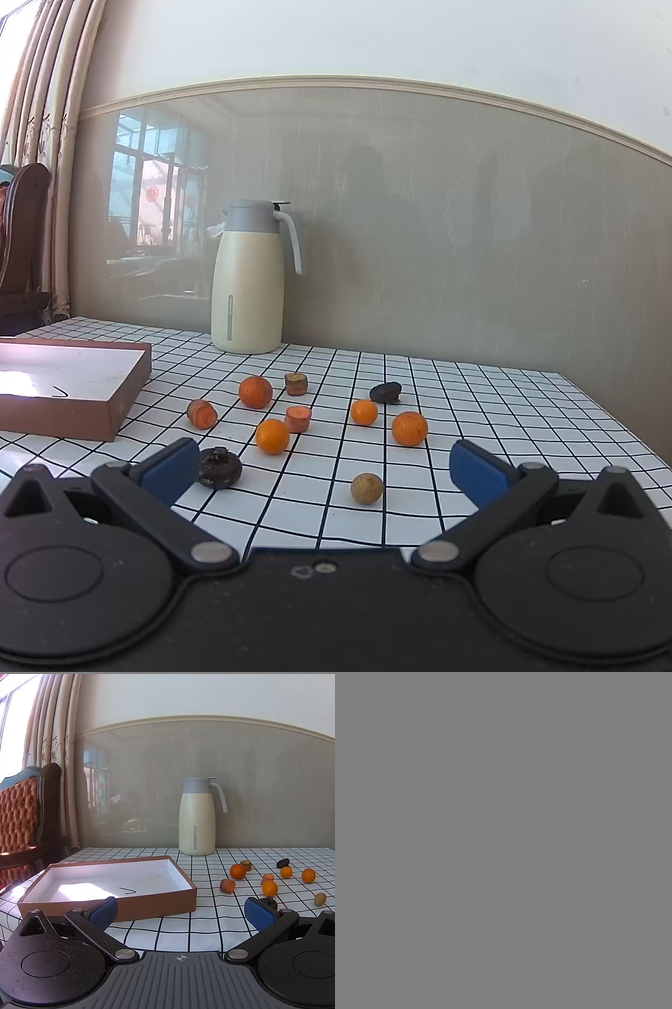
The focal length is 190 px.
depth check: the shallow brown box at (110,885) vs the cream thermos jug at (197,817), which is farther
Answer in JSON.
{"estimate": "cream thermos jug"}
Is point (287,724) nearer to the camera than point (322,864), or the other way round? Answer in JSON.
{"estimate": "point (322,864)"}
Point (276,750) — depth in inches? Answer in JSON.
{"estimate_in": 26.1}
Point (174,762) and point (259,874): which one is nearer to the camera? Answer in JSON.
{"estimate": "point (259,874)"}
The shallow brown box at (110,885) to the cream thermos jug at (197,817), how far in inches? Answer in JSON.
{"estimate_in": 14.0}
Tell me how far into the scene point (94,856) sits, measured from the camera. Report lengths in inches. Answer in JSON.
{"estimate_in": 27.1}
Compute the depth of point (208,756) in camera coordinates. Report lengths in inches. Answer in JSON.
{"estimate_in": 28.2}
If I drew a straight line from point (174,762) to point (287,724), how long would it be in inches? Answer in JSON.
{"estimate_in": 22.5}
